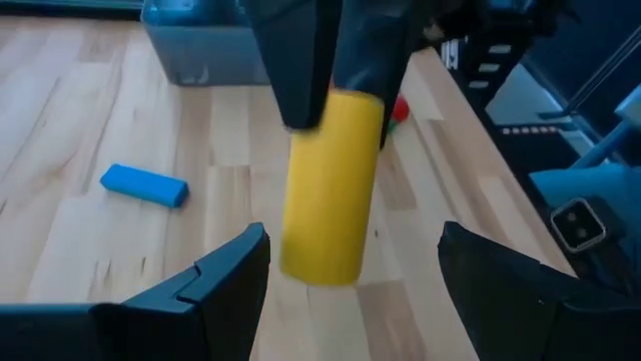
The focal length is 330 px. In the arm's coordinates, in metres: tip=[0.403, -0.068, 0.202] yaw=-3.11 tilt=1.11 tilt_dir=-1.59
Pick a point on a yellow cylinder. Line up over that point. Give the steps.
Yellow cylinder: pixel (330, 186)
Going straight down, the gripper lands at: (353, 240)
Error right in the picture ≈ -0.010 m
Error up in the picture ≈ 0.006 m
Picture right, in the arm's axes = (cos(yaw), sin(yaw)) = (cos(-3.11), sin(-3.11)) = (-1.000, -0.032)
Picture up, in the arm's axes = (-sin(yaw), cos(yaw)) = (0.032, -1.000)
Move = error right * picture right + error up * picture up = -0.010 * (-1.000, -0.032) + 0.006 * (0.032, -1.000) = (0.010, -0.006) m
New position = tip + move = (0.403, -0.068) + (0.010, -0.006) = (0.413, -0.074) m
Distance to move = sqrt(0.010^2 + (-0.006)^2) = 0.012 m
Already lined up (within 0.02 m)? 0.012 < 0.02, so yes
